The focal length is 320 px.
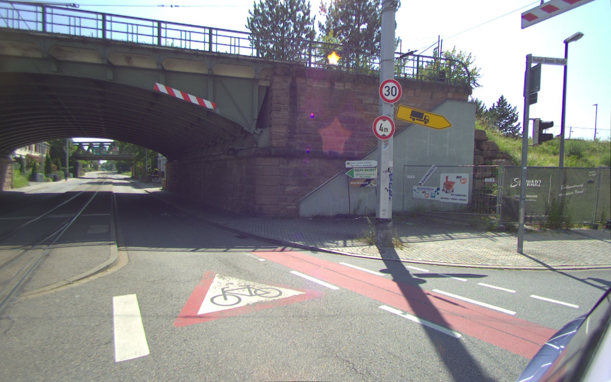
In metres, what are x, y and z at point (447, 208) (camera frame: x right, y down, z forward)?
(6.40, 0.87, 13.81)

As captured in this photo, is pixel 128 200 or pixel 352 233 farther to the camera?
pixel 128 200

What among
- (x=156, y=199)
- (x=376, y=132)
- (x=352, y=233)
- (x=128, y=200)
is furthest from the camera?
(x=156, y=199)

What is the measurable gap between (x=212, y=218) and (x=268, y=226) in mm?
3158

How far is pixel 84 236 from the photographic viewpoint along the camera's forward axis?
7532 mm

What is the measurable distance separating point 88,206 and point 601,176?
67.0ft

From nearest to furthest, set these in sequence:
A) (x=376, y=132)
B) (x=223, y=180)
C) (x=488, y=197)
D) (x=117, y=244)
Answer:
(x=117, y=244), (x=376, y=132), (x=488, y=197), (x=223, y=180)

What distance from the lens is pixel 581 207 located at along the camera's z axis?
33.8ft

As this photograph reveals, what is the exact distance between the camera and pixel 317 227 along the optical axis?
33.4 ft

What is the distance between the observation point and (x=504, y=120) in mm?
51452

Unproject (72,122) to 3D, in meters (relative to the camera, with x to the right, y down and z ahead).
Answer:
(-15.67, -4.30, 21.62)

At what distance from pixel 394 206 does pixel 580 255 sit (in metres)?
6.70

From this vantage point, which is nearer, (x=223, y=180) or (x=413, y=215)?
(x=413, y=215)

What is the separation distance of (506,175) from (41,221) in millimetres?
14850

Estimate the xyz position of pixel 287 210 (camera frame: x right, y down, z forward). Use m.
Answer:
(-0.54, 0.86, 12.14)

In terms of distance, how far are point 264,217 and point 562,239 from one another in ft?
30.3

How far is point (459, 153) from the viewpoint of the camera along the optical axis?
546 inches

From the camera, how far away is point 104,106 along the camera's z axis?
16.8 m

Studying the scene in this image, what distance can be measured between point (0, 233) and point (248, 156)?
305 inches

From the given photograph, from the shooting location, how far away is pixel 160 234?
884 cm

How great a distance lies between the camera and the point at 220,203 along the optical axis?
16.5 metres

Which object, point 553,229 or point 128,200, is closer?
point 553,229

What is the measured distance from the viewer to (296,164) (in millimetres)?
12434
